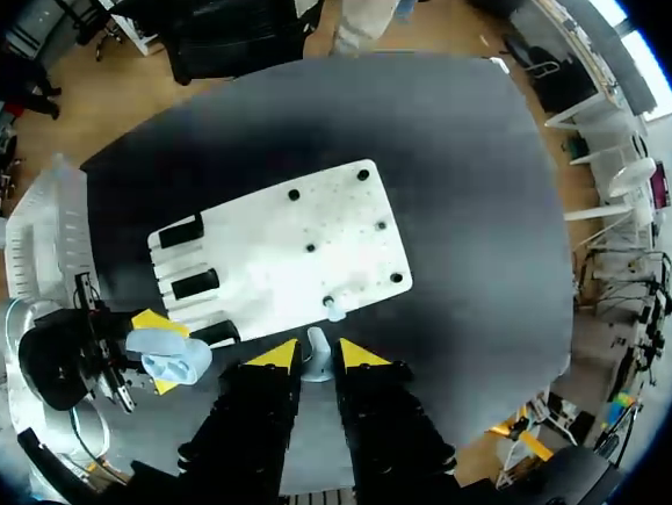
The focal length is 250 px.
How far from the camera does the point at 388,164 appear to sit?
28.1cm

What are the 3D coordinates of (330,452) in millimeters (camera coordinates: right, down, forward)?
(-5, 297, 276)

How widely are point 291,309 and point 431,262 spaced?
0.174 meters

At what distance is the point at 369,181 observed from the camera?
27.2cm

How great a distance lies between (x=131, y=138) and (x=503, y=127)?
598mm

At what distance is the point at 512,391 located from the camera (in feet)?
1.007

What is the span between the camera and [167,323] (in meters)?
0.140

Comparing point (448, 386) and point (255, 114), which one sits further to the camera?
point (448, 386)

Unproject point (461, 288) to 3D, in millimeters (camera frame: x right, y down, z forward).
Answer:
(164, 47, 291)

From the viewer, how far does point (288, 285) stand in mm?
263

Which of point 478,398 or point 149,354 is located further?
point 478,398

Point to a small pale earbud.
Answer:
[315,355]

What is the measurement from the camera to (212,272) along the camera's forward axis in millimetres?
227

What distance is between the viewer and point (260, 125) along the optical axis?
26.8 cm

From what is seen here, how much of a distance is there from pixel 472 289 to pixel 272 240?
0.864 ft

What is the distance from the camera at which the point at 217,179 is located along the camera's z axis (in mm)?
263

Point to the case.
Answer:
(174, 355)

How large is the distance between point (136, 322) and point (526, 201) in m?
0.500

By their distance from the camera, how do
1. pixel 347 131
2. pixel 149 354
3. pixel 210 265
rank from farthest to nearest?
pixel 347 131
pixel 210 265
pixel 149 354
